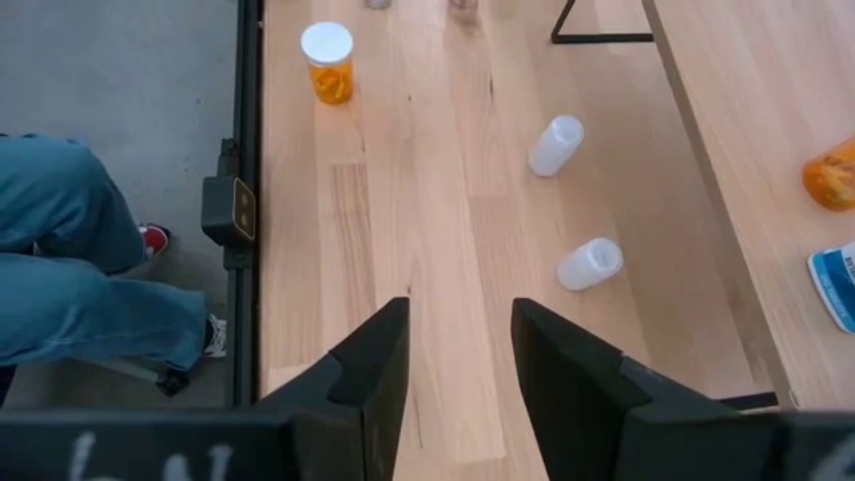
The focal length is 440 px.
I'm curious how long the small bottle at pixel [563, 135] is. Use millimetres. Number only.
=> 63
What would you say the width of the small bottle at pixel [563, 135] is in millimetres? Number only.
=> 32
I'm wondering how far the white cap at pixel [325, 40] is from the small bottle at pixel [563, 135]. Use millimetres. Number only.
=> 223
